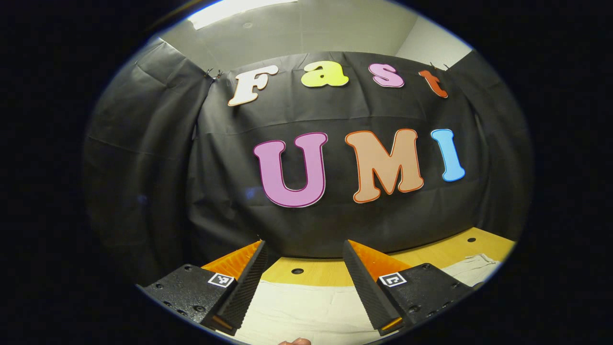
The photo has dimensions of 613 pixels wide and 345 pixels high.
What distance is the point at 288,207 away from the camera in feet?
1.968

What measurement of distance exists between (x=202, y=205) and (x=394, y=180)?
0.880 meters

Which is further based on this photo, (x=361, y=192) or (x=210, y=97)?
(x=210, y=97)

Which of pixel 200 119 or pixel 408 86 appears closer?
pixel 408 86

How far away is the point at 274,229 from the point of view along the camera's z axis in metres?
0.615

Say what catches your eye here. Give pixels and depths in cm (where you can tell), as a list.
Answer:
- black booth wall (143, 158)
- yellow wooden table (325, 270): 51.8 cm
- trousers (306, 306)

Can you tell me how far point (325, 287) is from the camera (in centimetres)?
39.9

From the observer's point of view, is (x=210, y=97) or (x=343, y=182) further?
(x=210, y=97)

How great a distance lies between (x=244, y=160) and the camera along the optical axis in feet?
2.026

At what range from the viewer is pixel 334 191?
1.893 feet

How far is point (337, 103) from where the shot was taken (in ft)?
1.933

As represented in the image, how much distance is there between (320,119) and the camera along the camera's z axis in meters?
0.590

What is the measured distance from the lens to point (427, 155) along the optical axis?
0.516 meters

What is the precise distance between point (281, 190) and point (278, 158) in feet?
0.475

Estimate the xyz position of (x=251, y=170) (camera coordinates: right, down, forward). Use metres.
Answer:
(-0.228, -0.028, 0.613)

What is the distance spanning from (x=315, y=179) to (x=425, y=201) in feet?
1.638

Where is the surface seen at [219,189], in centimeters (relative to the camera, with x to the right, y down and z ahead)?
(-40.2, 6.9, 62.5)

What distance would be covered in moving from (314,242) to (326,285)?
233 mm
